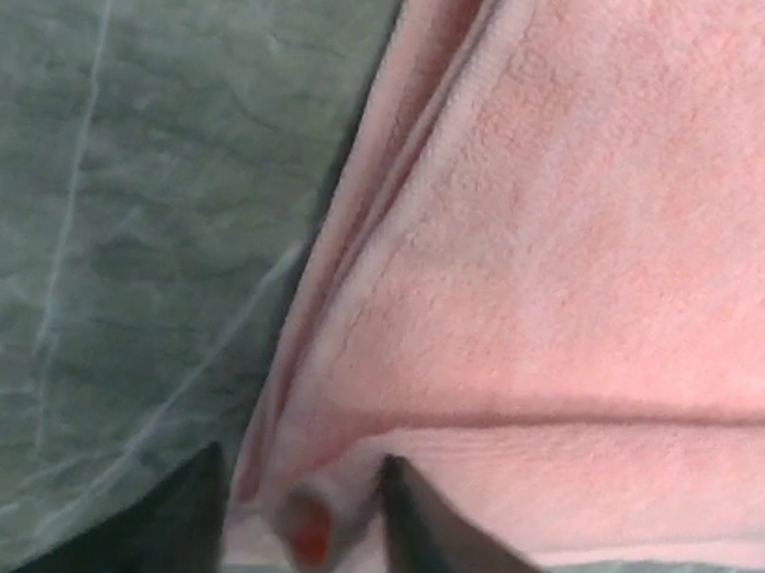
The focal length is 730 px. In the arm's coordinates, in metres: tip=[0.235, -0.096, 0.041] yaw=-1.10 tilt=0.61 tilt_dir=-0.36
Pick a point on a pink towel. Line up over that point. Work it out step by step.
Pink towel: pixel (618, 279)
Spot straight below the gripper: (244, 397)
Gap right in the image ≈ 0.095 m
Gap up in the image ≈ 0.021 m
Image right, in the arm's axes = (cos(yaw), sin(yaw)) = (cos(-1.10), sin(-1.10)) = (0.454, -0.891)
Image up, in the arm's axes = (-sin(yaw), cos(yaw)) = (0.891, 0.454)
Move = gap right × image right + gap up × image up = 0.095 × (0.454, -0.891) + 0.021 × (0.891, 0.454) = (0.062, -0.075) m
New position = tip + move = (0.235, -0.096) + (0.062, -0.075) = (0.297, -0.171) m
Distance to move = √(0.062² + (-0.075)²) = 0.097 m
Lined up to begin with (within 0.02 m)? 0.097 ≥ 0.02, so no
